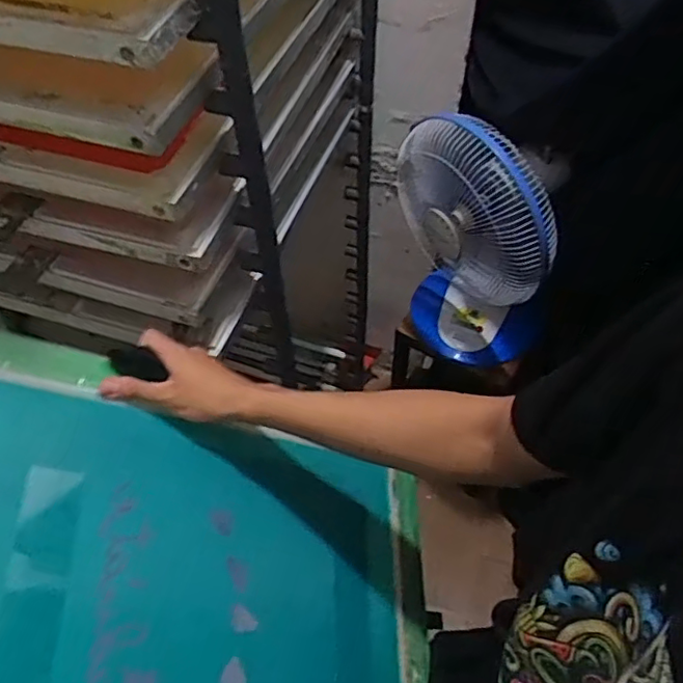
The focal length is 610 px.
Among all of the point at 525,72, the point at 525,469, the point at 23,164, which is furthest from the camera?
the point at 525,72

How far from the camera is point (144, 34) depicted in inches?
19.33

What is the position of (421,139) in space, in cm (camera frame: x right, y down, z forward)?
(12.9, -32.5, 98.7)

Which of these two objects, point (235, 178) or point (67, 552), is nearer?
point (67, 552)

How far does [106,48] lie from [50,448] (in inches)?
13.31

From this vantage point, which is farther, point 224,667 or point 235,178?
point 235,178

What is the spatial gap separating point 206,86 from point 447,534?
1.265 metres

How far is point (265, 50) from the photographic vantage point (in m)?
1.046

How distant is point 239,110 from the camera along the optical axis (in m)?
0.649

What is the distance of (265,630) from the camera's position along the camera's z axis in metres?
0.571

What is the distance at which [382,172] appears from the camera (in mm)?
1386

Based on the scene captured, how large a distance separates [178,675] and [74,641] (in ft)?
0.303

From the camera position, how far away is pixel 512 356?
4.139ft

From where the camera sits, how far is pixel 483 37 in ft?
3.575

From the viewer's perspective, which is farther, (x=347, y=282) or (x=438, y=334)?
(x=347, y=282)

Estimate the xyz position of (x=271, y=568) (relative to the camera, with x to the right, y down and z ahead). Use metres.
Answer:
(-0.068, 0.220, 0.595)

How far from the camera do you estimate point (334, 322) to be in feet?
5.418

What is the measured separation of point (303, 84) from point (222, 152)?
19.38 inches

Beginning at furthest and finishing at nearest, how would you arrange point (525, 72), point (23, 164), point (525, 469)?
1. point (525, 72)
2. point (23, 164)
3. point (525, 469)

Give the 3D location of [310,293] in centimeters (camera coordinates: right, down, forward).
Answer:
(-7.7, -12.1, 154.1)

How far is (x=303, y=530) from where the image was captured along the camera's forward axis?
641mm

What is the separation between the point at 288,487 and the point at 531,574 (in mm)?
590

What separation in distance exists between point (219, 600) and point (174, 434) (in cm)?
16.0
